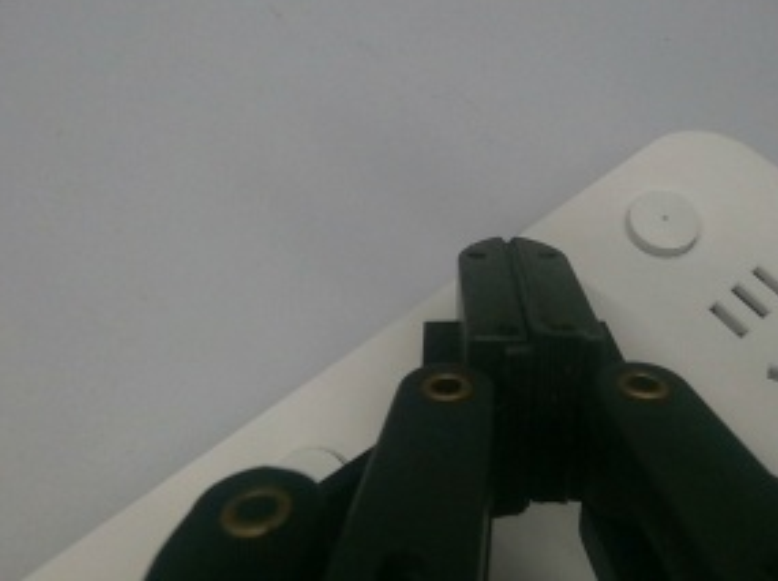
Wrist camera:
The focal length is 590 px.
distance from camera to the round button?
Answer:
0.117 metres.
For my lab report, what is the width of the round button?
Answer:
0.015 metres.
